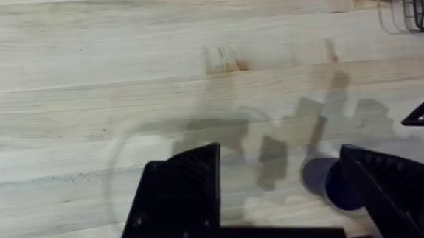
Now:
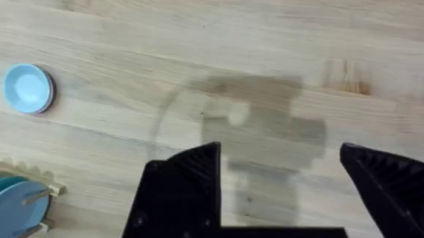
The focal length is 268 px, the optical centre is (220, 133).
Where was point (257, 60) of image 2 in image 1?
[142, 67]
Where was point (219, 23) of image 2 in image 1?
[95, 43]
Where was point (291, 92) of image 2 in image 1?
[182, 86]
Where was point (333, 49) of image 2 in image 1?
[205, 40]
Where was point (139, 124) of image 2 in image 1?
[42, 160]
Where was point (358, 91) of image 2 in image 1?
[239, 69]
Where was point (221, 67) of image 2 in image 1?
[110, 82]
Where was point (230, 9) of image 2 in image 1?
[102, 28]
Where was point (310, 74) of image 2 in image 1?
[193, 66]
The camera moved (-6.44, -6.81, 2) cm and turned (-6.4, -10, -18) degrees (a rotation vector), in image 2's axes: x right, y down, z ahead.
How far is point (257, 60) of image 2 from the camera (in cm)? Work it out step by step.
Match in image 1: (142, 67)
Lens distortion: small
Without the rotation = (142, 67) rotated by (6.4, 10, 18) degrees = (217, 23)
Disparity in x = 217 − 257 = -40 px
Pixels from centre = 217 − 220 = -3 px
Depth = (focal length × move right − pixels from centre × move ahead) / disparity = (268 × (-6.44) − (-3) × 2) / (-40) = (-1725.92 − (-6)) / (-40) = -1719.92 / (-40) = 43.0 cm
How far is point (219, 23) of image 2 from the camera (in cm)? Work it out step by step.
Match in image 1: (95, 43)
Lens distortion: small
Without the rotation = (95, 43) rotated by (6.4, 10, 18) degrees = (180, -13)
Disparity in x = 180 − 219 = -39 px
Pixels from centre = 180 − 220 = -40 px
Depth = (focal length × move right − pixels from centre × move ahead) / disparity = (268 × (-6.44) − (-40) × 2) / (-39) = (-1725.92 − (-80)) / (-39) = -1645.92 / (-39) = 42.2 cm
